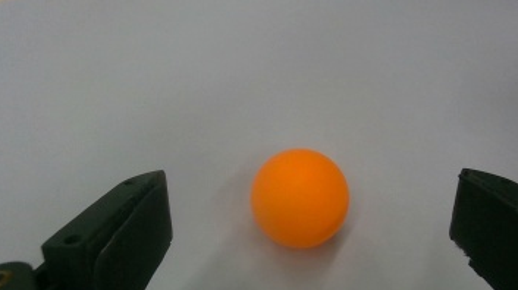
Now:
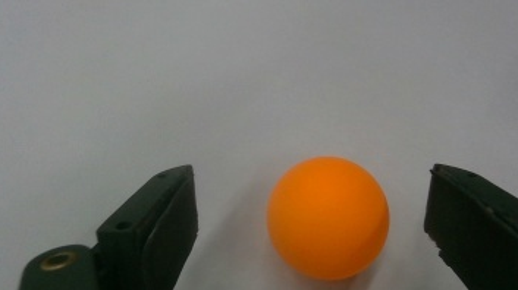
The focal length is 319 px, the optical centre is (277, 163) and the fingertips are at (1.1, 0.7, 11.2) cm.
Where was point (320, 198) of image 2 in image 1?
[292, 183]
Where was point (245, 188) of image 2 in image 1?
[232, 179]
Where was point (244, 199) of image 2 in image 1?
[231, 189]
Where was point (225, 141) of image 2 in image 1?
[214, 139]
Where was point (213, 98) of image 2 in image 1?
[205, 102]
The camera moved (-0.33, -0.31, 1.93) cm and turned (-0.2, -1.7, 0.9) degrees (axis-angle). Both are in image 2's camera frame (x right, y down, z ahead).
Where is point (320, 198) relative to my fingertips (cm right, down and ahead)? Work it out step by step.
In image 1: (292, 183)
Lens distortion: small
With the camera's turn undone = (292, 183) rotated by (0.2, 1.7, -0.9) degrees = (302, 182)
Shift in x = 302 − 320 = -18 px
Pixels from centre = 302 − 277 = 25 px
Depth = (focal length × move right − pixels from centre × move ahead) ÷ shift = (319 × (-0.33) − 25 × 1.93) ÷ (-18) = (-105.27 − 48.25) ÷ (-18) = -153.52 ÷ (-18) = 8.5 cm
Right of the camera = (x − centre x) × depth ÷ focal length = (320 − 277) × 8.5 ÷ 319 = 1.1 cm
Down from the camera = (y − centre y) × depth ÷ focal length = (198 − 163) × 8.5 ÷ 319 = 0.9 cm
Offset = (right, down, depth) − fingertips = (1.1, 0.9, 8.5) − (1.1, 0.7, 11.2) = (0.0, 0.2, -2.7) cm
Is that point where the fingertips would close? maybe
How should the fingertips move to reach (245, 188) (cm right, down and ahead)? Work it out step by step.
In image 1: (232, 179)
Lens distortion: small, but the parallax is too slight for a reliable depth
Estimated depth ≈ 13.2 cm
Right of the camera = (x − centre x) × depth ÷ focal length = (245 − 277) × 13.2 ÷ 319 = -1.3 cm
Down from the camera = (y − centre y) × depth ÷ focal length = (188 − 163) × 13.2 ÷ 319 = 1.0 cm
Offset = (right, down, depth) − fingertips = (-1.3, 1.0, 13.2) − (1.1, 0.7, 11.2) = (-2.4, 0.3, 2.0) cm
Is that point where the fingertips would close? no
